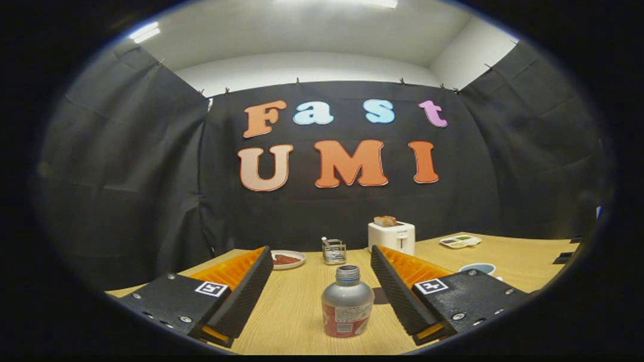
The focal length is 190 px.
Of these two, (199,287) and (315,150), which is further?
(315,150)

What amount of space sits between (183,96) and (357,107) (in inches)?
38.08

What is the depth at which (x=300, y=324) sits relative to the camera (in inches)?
9.92

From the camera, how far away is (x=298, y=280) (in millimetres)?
489

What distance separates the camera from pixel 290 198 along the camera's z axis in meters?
0.89

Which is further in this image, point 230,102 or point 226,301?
point 230,102

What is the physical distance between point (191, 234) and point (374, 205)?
904 millimetres

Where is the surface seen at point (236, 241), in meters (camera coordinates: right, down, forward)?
(-0.442, 0.364, 0.901)

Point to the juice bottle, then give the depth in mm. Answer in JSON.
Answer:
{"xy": [347, 302], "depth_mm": 204}

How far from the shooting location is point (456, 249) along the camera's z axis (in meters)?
0.58

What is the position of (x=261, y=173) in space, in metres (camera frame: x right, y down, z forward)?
(-0.294, -0.040, 0.917)

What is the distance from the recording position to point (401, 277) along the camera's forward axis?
8.9 cm

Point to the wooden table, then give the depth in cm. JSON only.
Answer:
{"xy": [292, 310], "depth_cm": 30.5}

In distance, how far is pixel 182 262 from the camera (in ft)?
2.22

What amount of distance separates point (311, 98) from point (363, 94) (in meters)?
0.28

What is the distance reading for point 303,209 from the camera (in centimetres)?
87.9

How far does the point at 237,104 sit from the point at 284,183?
0.61m

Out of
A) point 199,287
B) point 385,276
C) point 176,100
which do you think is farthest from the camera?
point 176,100

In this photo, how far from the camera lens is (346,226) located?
2.806 feet
